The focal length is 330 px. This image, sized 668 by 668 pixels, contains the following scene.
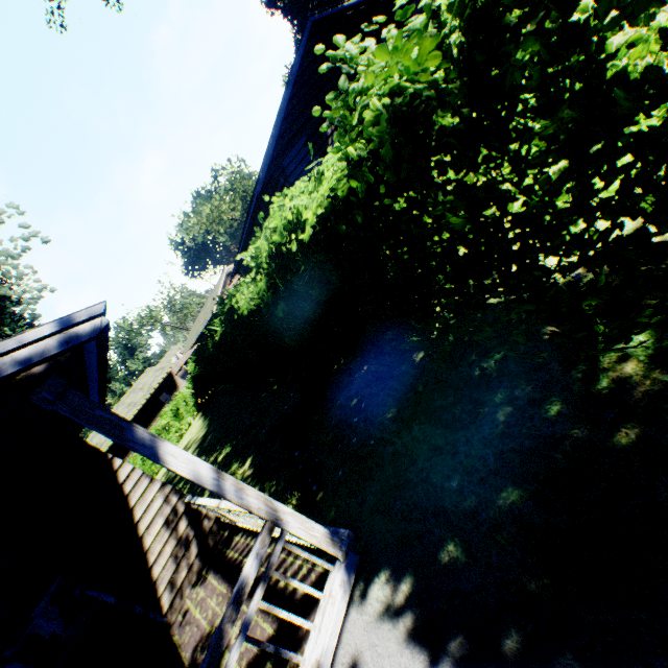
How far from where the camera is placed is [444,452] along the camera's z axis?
12.3 feet

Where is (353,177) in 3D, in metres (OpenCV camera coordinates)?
(0.15, -1.25, 2.68)

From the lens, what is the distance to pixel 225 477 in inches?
131

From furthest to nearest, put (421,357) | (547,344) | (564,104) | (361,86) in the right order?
(421,357), (547,344), (361,86), (564,104)

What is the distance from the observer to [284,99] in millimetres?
11273

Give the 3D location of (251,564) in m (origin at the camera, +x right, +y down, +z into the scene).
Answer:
(-0.80, 2.22, 3.23)

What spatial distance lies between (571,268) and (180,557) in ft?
27.5

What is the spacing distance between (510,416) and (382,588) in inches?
83.6

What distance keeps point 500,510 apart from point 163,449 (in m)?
3.06

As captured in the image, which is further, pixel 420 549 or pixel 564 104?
pixel 420 549

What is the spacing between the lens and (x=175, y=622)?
6.41 metres

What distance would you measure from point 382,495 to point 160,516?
17.8 ft

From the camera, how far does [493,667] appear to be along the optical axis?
2.24 metres

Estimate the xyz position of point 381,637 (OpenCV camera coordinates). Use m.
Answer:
(0.43, 2.73, 3.01)

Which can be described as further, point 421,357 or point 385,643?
point 421,357

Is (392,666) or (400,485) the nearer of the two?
(392,666)

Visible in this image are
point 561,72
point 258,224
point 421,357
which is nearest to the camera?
point 561,72

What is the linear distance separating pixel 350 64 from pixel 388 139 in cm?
64

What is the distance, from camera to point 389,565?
3408 millimetres

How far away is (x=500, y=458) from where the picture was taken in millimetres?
3139

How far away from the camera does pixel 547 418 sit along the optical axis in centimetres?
301

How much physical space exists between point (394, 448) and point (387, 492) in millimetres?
593

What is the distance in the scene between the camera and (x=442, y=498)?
134 inches
